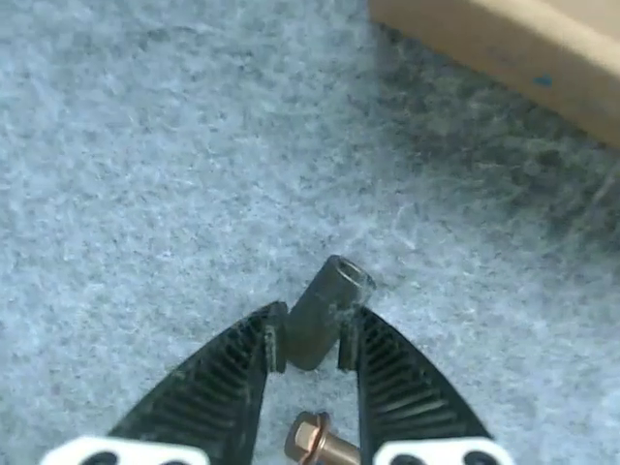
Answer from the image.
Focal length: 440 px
Measured point to point, the soft grey carpet seen at [146, 145] and the brown cardboard box seen at [504, 49] are 11.0cm apart.
Of the small dark metal tube sleeve seen at [329, 303] and the brown cardboard box seen at [504, 49], the shallower in depth is the brown cardboard box.
The z-distance from the camera to the shiny copper bolt seen at [310, 439] is 14.5cm.
The camera's distance to the soft grey carpet seen at [146, 145] comes out to 14.5cm.
Between the spot at [561, 57] and the spot at [539, 280], the nearer to the camera turns out to be the spot at [561, 57].
Comparing how far the spot at [128, 279] and the spot at [327, 15] are from the camera, the farther is the spot at [128, 279].
